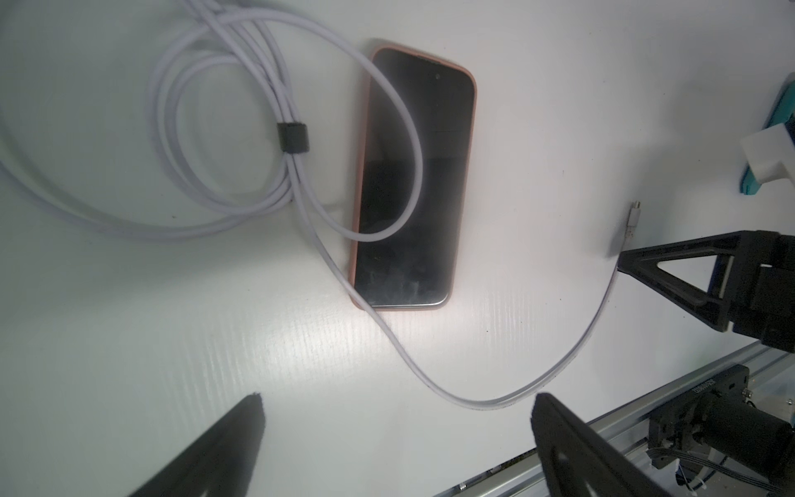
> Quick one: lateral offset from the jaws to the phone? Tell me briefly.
Looks like 0.3 centimeters to the right.
